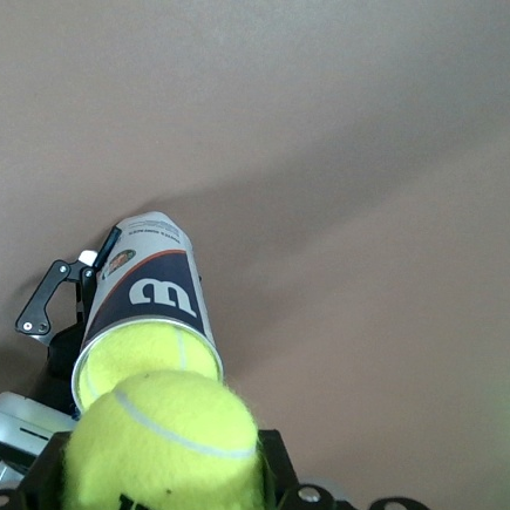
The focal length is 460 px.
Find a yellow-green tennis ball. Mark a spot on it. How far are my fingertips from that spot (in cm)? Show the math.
Where the fingertips would meet: at (166, 448), depth: about 16.4 cm
Yellow-green tennis ball: at (144, 346), depth: about 21.2 cm
Forward = object depth - fingertip depth = 21.2 - 16.4 = 4.8 cm
Right of the fingertips: about -1.3 cm
Down from the fingertips: about -3.0 cm
Distance = sqrt(forward^2 + right^2 + down^2) = sqrt(4.8^2 + (-1.3)^2 + (-3.0)^2) = 5.8 cm
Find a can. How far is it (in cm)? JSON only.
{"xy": [148, 321], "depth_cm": 21.6}
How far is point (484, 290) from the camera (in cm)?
46.7
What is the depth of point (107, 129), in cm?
37.6
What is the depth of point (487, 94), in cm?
39.3
